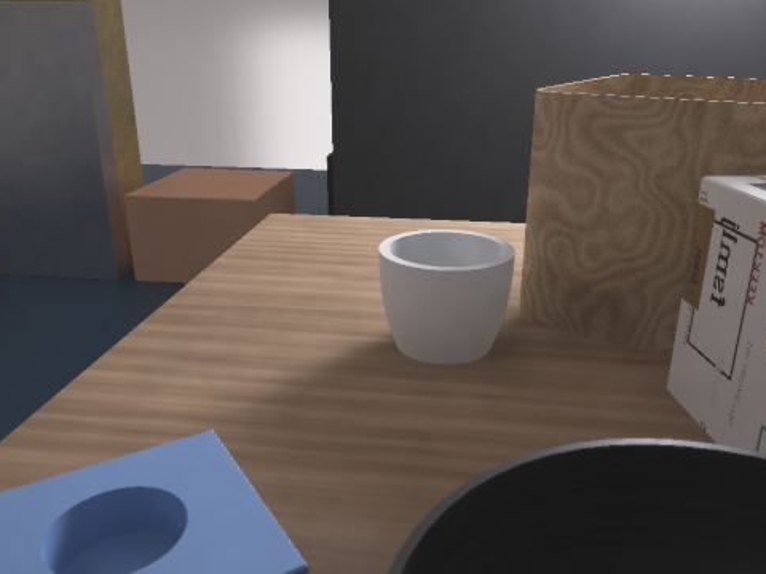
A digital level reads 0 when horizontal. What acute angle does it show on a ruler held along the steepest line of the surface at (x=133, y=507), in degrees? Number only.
90
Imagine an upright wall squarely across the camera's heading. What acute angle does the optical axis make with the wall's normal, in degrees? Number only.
21
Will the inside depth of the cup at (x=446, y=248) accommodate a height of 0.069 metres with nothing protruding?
Nope.
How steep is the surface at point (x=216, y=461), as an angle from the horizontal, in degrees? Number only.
0
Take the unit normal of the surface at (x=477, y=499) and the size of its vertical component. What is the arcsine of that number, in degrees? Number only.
2
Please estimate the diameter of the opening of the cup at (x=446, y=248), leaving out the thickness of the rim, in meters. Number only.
0.052
